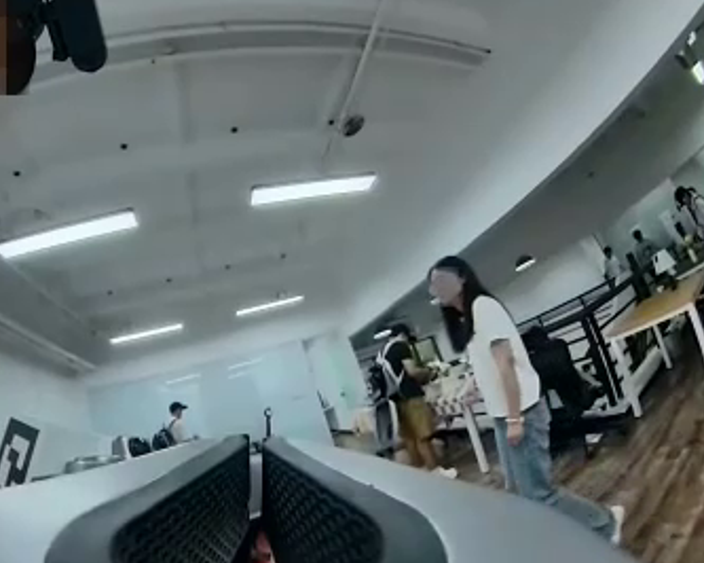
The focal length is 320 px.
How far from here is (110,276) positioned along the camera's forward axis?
3.74 meters

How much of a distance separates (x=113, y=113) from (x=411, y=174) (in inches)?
132.44

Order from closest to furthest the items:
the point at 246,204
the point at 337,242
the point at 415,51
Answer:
the point at 415,51 → the point at 246,204 → the point at 337,242

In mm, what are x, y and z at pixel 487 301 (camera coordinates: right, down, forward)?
(595, 86, 1429)

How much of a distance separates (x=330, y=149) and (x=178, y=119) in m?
1.31

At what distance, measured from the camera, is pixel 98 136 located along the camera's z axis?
1.92 metres

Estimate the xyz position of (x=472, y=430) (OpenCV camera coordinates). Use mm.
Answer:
(1103, 1281, 2736)

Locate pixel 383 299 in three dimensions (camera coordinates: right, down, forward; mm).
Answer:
(515, 289, 5293)

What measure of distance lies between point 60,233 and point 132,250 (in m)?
1.95

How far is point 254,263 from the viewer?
533.0cm

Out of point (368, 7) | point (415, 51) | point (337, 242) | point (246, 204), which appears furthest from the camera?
point (337, 242)

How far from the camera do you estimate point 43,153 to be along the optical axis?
1728 mm

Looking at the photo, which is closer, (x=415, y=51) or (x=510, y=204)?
(x=415, y=51)

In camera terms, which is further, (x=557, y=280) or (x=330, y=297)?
(x=557, y=280)

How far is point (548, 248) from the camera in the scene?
23.753 feet

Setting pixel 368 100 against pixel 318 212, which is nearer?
pixel 368 100

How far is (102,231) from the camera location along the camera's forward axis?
6.130 ft

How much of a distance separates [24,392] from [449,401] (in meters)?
5.04

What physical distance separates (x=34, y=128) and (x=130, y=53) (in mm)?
1048

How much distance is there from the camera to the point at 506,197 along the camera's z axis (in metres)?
3.09

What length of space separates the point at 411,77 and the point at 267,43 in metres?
1.51

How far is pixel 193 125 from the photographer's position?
2362 mm

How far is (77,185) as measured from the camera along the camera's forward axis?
2.16m
